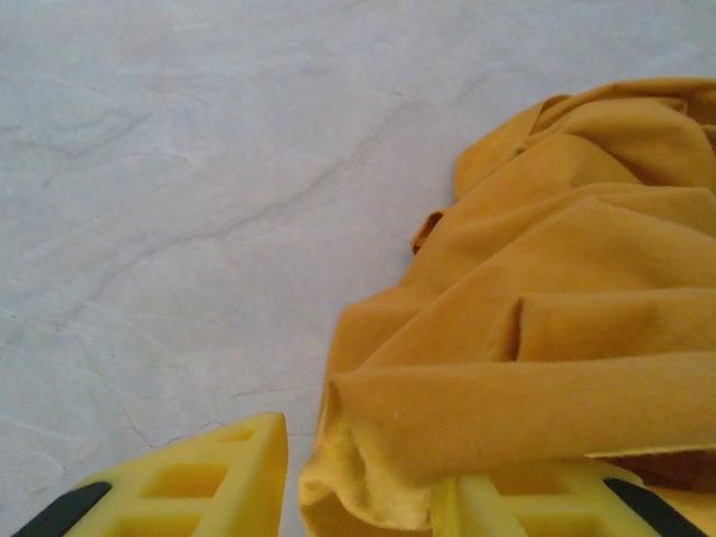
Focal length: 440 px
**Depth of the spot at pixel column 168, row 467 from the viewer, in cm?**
6.9

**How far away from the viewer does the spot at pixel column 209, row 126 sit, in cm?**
32.3

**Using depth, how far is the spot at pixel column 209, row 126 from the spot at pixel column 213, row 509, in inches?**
12.2

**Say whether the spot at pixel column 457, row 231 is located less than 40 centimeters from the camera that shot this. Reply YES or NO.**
YES

